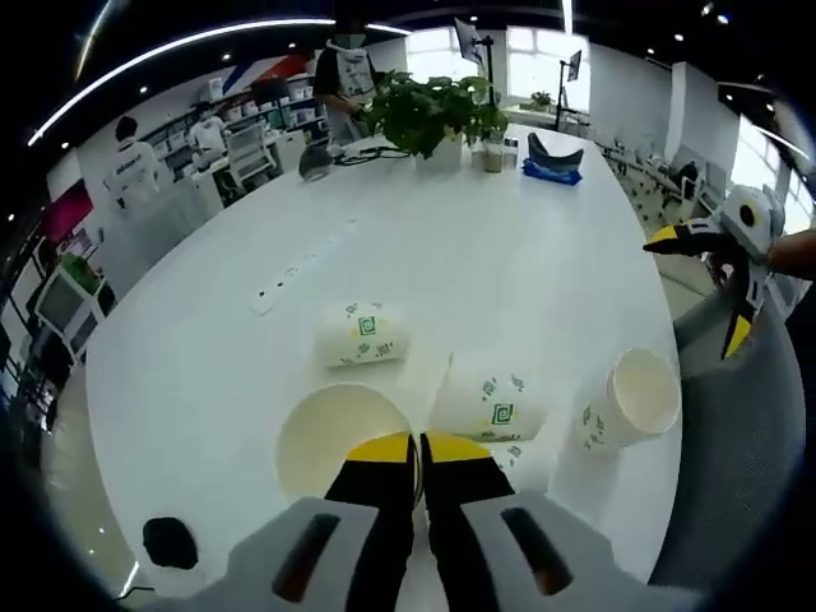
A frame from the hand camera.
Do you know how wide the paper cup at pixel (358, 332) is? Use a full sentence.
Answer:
Side to side, the width of the paper cup at pixel (358, 332) is about 5.8 centimeters.
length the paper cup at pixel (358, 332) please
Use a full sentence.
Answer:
Taking its longest dimension, the paper cup at pixel (358, 332) measures about 8.2 centimeters.
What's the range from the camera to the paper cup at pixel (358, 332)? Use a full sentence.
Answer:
In camera coordinates, the paper cup at pixel (358, 332) has a depth of 23.8 centimeters.
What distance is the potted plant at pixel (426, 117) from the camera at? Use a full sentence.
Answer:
The camera is separated from the potted plant at pixel (426, 117) by 53.9 centimeters.
